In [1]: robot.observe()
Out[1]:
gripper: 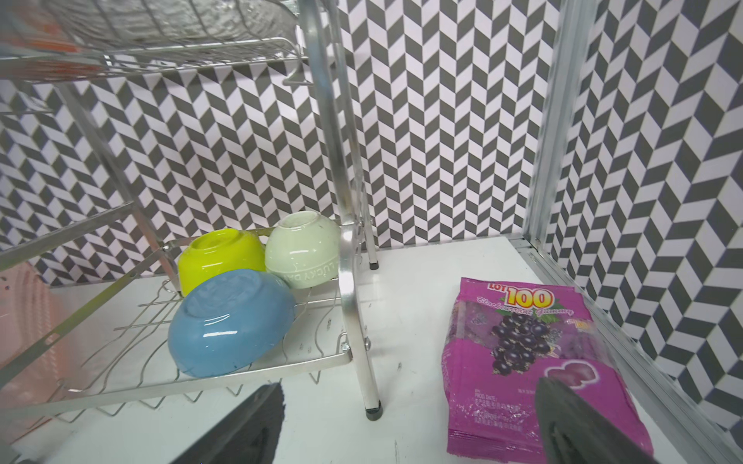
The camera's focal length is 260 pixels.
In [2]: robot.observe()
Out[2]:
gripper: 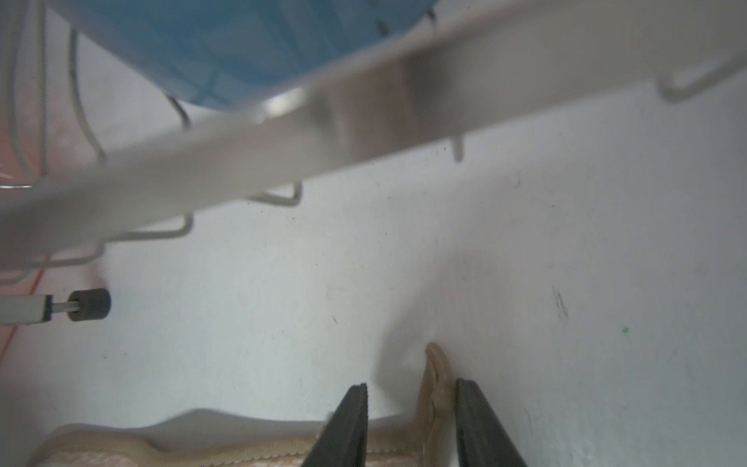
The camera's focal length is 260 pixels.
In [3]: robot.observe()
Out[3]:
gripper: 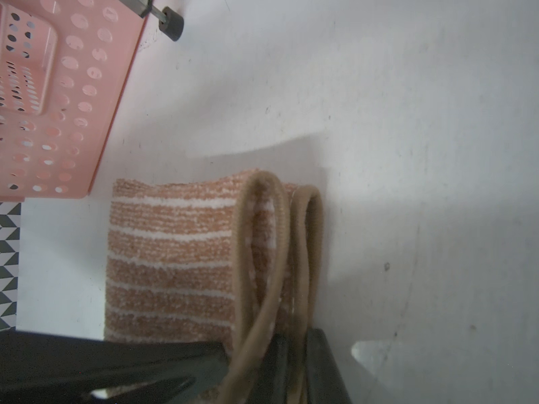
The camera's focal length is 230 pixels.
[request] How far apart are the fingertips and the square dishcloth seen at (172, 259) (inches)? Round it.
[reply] approx. 2 in
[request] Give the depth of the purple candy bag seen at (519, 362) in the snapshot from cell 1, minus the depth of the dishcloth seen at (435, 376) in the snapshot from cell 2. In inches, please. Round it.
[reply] 4 in
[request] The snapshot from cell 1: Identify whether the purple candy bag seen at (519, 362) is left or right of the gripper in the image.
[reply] right
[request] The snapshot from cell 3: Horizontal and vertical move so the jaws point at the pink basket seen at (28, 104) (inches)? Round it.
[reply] left 8 in and up 3 in
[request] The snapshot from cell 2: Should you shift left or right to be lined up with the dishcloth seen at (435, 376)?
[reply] right
